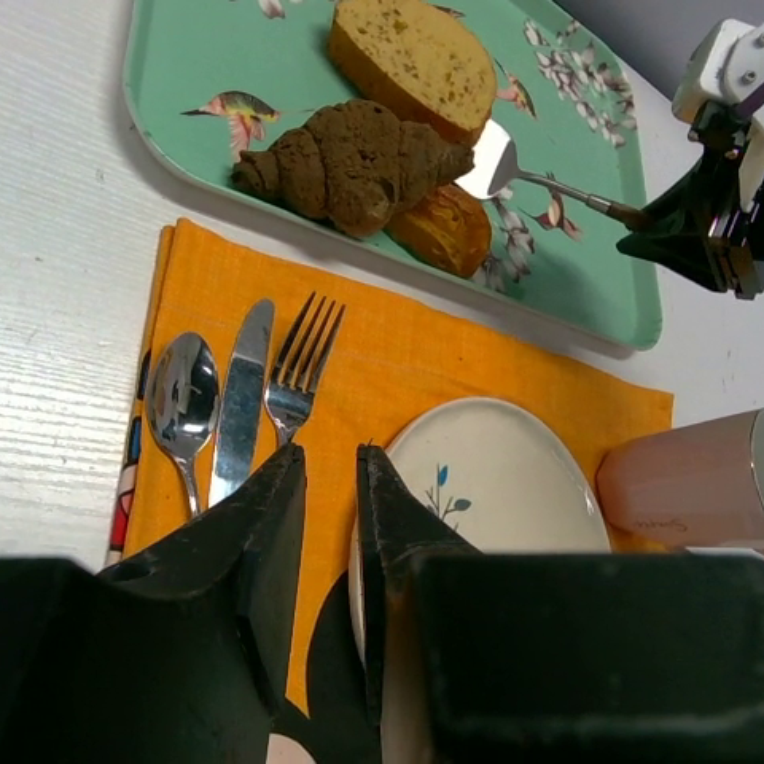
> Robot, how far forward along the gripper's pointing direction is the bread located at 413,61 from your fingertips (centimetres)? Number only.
32.0
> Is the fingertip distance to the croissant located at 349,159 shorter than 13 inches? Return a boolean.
true
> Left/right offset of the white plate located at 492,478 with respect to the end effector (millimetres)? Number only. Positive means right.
88
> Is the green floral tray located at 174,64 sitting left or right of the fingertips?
left
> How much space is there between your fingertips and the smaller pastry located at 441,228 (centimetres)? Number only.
25.6
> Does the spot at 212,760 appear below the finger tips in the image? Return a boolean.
true
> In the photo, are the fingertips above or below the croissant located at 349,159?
below
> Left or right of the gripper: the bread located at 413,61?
right
